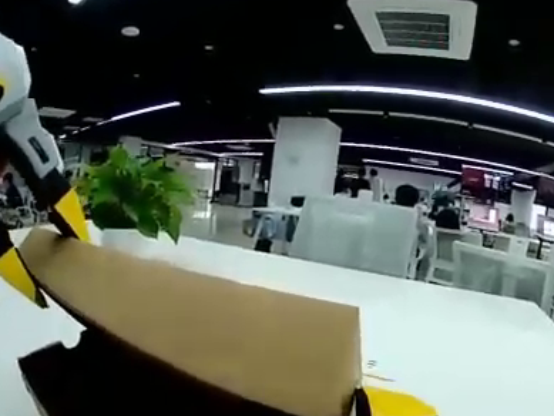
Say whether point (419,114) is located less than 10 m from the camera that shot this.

yep

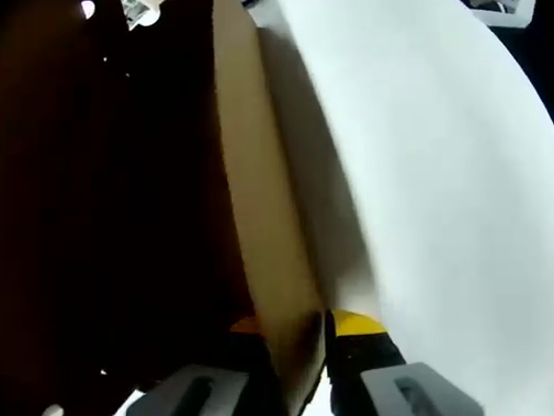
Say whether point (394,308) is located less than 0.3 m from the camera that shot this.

yep

